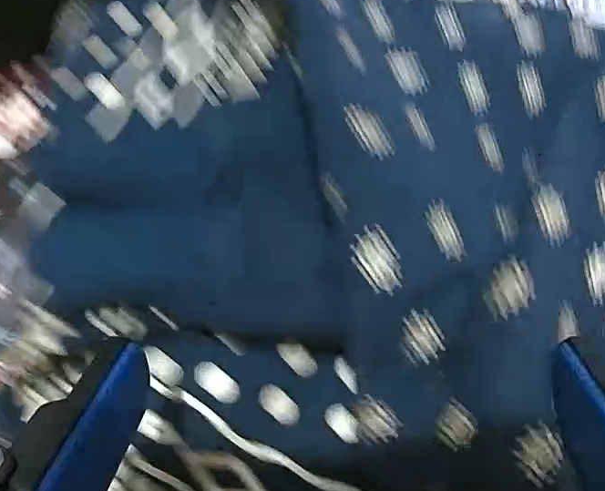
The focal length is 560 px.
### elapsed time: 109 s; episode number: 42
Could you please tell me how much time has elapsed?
109 s

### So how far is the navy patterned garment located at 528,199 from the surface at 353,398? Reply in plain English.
distance from the navy patterned garment located at 528,199 to the surface at 353,398 is roughly 92 millimetres

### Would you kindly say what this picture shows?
It is a blurry close-up of dark blue fabric with a pale pattern, seen between two blue and black gripper fingers.

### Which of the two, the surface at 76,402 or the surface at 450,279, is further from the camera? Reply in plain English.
In terms of distance to the camera, between the surface at 76,402 and the surface at 450,279 the larger belongs to the surface at 450,279.

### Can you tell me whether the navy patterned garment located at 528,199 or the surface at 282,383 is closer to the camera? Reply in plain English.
The navy patterned garment located at 528,199 and the surface at 282,383 differ in depth, and the closer of them is the surface at 282,383.

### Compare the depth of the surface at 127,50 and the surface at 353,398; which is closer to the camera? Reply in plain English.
Comparing how far the surface at 127,50 and the surface at 353,398 are from the camera, the nearer is the surface at 353,398.

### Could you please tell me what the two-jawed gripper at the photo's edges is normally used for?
Grasping and holding objects

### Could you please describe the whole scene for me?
Dark blue cloth with pale spots and dashes fills most of the view, with a plainer blue area towards the left and a wavy pale line near the bottom. Blue and black gripper fingers reach in from the lower left and lower right. The image is blurred by motion, and some pale and reddish patches show along the left edge.

